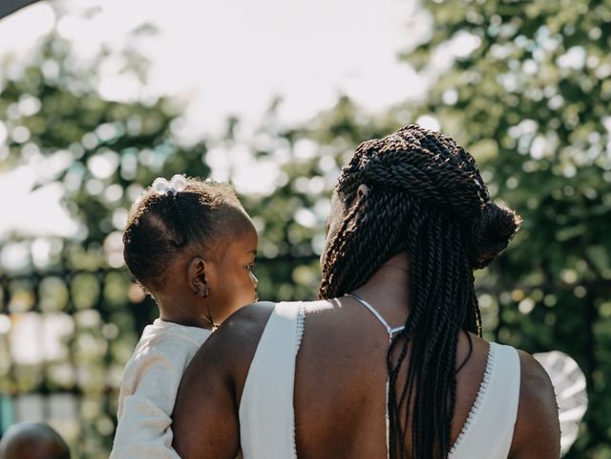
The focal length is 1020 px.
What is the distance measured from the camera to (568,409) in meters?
2.86

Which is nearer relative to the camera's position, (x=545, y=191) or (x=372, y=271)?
(x=372, y=271)

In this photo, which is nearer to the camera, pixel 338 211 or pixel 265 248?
pixel 338 211

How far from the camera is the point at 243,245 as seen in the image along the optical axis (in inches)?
99.0

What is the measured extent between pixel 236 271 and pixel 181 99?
368 centimetres

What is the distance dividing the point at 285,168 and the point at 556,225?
1590 millimetres

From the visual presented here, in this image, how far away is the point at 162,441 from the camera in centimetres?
206

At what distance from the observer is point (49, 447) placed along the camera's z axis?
362cm

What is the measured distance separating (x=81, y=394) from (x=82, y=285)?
0.68 metres

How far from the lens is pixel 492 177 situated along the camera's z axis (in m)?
5.19

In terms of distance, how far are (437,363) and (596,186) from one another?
3.22 m

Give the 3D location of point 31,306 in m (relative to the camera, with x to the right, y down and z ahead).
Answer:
(-1.63, 0.46, 6.05)

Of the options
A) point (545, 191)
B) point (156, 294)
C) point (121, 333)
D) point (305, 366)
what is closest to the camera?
point (305, 366)

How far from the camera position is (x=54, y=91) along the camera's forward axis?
6121 millimetres

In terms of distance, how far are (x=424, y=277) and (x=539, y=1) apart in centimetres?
356

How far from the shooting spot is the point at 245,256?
8.30 ft

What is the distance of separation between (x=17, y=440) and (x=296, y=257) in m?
2.38

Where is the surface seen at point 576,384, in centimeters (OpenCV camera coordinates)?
(79, 45, 297)

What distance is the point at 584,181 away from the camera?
16.5 ft

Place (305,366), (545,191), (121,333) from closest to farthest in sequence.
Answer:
(305,366), (545,191), (121,333)

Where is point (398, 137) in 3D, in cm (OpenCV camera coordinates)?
(21, -21, 229)

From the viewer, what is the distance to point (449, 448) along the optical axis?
2.08 metres

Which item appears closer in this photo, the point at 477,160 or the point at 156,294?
the point at 156,294
